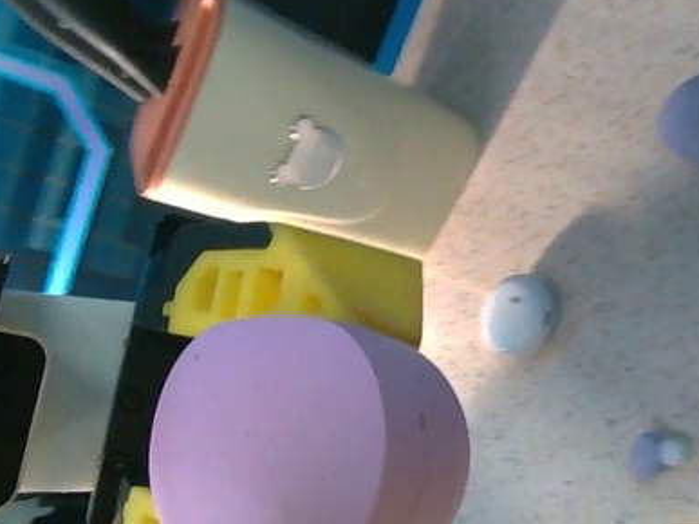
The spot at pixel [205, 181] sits 439 millimeters from the camera.
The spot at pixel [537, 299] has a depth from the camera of 390 millimeters.
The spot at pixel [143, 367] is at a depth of 181 millimeters.
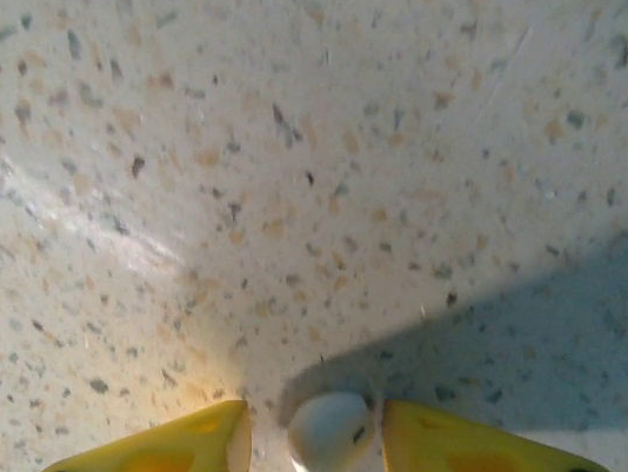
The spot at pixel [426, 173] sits 76 millimeters from the camera.
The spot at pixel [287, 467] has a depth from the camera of 99 millimeters.
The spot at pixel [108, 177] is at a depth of 79 millimeters.
